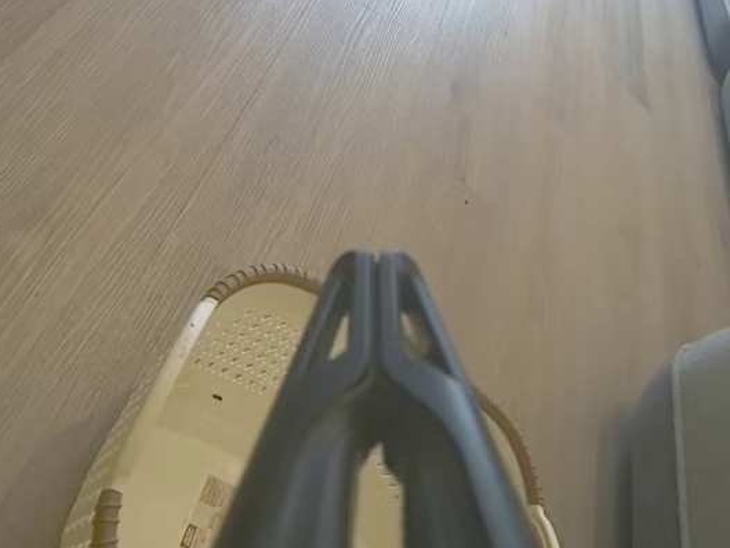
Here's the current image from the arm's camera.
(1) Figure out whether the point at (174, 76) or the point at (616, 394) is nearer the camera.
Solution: point at (174, 76)
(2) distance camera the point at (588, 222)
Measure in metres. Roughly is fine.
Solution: 1.03
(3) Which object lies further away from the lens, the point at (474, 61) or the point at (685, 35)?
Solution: point at (685, 35)
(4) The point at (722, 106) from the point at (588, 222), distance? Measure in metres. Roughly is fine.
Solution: 0.89
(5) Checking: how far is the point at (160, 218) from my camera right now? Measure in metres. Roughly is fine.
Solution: 0.59
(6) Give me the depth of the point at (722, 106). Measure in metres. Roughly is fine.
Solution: 1.63
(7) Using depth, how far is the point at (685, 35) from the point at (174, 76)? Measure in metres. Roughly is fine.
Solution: 1.59
